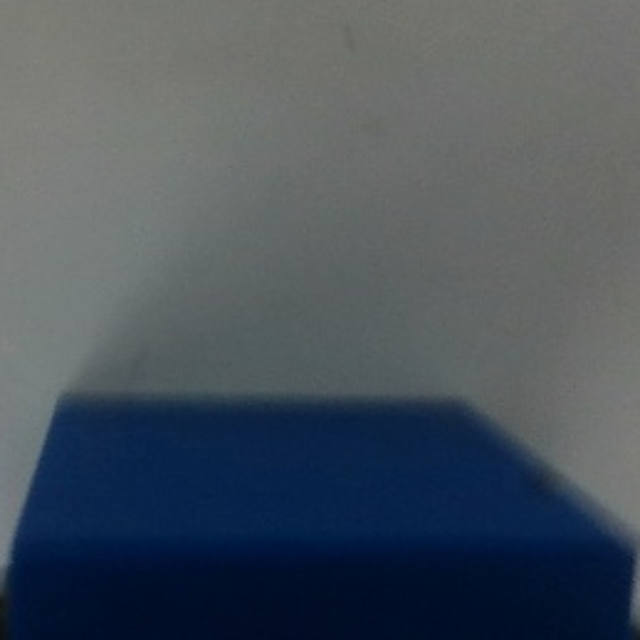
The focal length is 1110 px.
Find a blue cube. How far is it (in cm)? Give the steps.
Pixel: (322, 591)
Endpoints: (11, 614), (628, 614)
Size in pixels = 628 - 11 = 617 px
True size: about 5.4 cm
Depth = focal length * true size / size in pixels = 1110 * 5.4 / 617 = 9.7 cm
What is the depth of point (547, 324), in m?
0.145
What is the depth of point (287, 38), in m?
0.136
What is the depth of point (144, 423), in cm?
13.1
